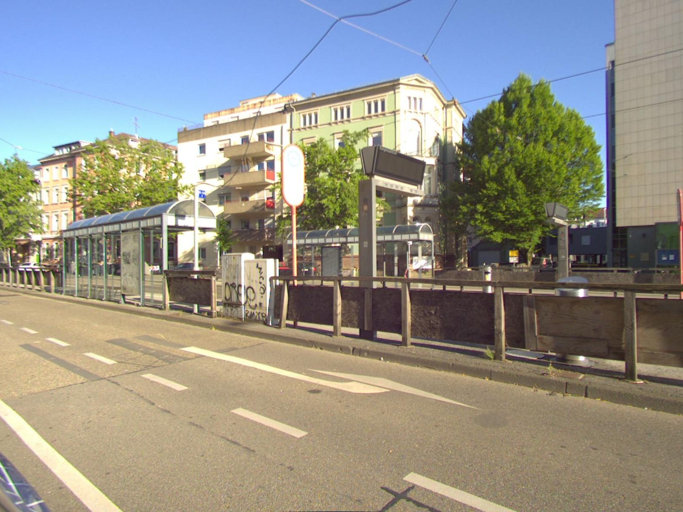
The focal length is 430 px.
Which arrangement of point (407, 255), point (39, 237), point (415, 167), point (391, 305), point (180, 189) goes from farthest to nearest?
point (39, 237)
point (180, 189)
point (407, 255)
point (415, 167)
point (391, 305)

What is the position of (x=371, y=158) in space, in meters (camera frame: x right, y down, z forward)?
(0.50, -1.61, 7.22)

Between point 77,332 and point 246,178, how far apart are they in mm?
33709

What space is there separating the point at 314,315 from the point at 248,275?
2.07 m

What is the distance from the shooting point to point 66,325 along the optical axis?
971cm

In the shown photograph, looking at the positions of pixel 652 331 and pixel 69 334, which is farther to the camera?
pixel 69 334

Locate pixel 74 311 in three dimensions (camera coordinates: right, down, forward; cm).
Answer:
(-802, 161, 1275)

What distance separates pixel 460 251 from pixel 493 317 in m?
36.3

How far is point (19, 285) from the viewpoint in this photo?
2178 cm

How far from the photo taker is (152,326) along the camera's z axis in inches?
373

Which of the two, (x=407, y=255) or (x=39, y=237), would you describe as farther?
(x=39, y=237)

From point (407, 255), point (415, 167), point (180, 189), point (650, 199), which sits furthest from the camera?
point (180, 189)

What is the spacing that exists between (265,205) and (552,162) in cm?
2440

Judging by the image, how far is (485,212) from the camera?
29.4 m

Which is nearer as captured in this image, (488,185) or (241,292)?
(241,292)

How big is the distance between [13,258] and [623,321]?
7943 centimetres

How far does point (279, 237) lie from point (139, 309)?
29.5m

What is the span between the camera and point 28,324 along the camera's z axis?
10.3 m

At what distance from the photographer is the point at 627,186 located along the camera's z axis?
33477 millimetres

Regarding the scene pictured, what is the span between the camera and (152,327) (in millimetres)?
9388

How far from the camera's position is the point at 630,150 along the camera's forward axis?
33.4 m

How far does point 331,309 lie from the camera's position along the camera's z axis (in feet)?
24.9

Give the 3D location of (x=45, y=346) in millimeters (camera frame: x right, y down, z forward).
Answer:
(-5234, 1553, 7492)
